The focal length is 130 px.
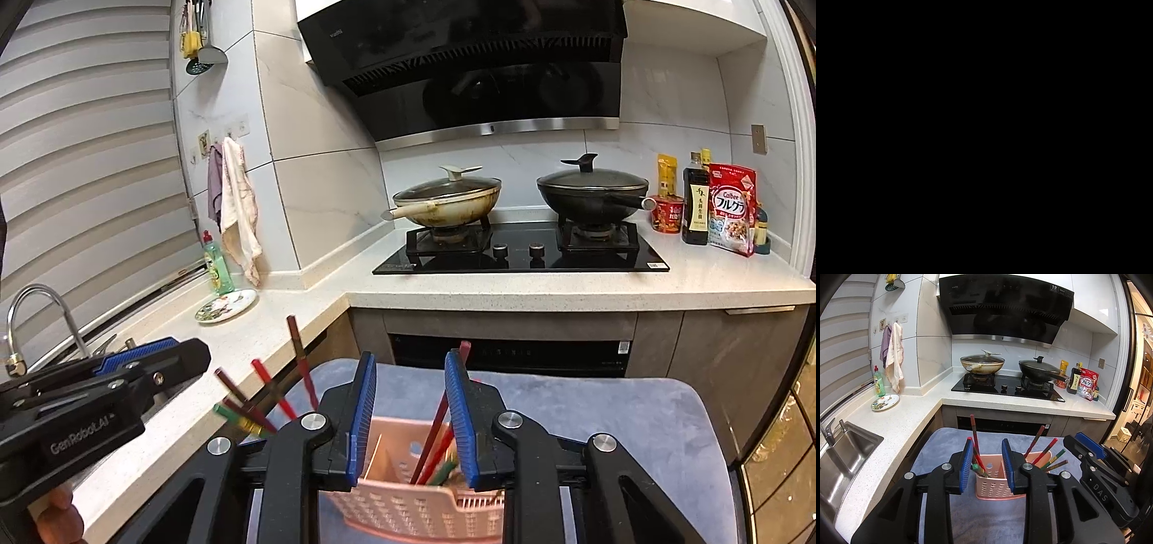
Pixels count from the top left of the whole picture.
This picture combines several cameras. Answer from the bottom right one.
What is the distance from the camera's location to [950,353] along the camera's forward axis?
3.544 ft

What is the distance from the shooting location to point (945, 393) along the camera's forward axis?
29.43 inches

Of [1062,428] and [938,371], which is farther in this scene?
[938,371]

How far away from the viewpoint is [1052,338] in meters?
0.861

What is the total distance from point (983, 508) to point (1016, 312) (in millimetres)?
1093

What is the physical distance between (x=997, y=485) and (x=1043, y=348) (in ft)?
3.878

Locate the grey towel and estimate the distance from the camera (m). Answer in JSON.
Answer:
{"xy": [945, 440], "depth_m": 0.490}

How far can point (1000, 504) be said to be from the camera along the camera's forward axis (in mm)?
284

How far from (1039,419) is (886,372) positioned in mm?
966

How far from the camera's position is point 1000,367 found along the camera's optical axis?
0.851m

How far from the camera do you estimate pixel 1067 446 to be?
0.137 metres

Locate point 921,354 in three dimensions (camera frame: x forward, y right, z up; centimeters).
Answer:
(62.7, -37.9, 31.8)

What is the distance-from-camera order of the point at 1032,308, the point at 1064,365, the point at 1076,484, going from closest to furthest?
the point at 1076,484 < the point at 1032,308 < the point at 1064,365

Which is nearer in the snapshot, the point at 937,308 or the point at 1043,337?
the point at 937,308

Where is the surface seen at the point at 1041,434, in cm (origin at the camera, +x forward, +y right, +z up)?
(78.8, 36.6, -17.5)

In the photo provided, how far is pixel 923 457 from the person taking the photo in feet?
1.315

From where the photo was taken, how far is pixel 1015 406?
2.236ft

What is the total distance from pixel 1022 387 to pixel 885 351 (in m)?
0.952
